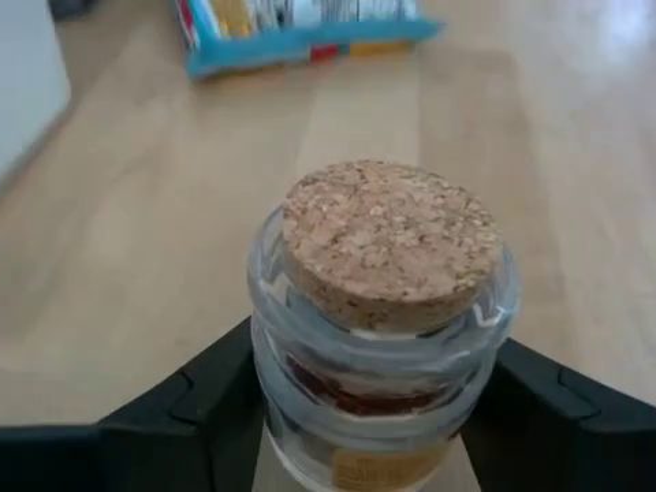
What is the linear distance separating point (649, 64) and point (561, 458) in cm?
25.0

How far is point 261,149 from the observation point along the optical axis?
173 mm

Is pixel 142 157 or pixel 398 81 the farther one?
pixel 398 81

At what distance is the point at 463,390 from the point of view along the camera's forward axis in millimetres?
66

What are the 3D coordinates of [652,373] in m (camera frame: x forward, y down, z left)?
(0.131, 0.037, -0.094)

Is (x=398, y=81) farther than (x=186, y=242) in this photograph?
Yes

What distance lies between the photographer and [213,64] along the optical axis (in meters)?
0.18

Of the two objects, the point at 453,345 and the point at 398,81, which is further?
the point at 398,81

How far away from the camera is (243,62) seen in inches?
7.46

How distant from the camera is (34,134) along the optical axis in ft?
0.53

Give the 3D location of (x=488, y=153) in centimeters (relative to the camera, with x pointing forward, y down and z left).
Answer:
(18.2, -3.7, -6.5)

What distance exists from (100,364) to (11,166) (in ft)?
0.29

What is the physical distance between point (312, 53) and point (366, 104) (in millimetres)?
37

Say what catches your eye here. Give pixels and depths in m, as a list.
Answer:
- cork stopper [381,321]: 0.055 m

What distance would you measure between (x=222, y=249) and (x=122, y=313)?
36 millimetres

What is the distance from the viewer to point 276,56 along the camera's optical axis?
0.20 metres

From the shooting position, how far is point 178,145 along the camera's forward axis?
0.17 m

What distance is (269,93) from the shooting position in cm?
19.4
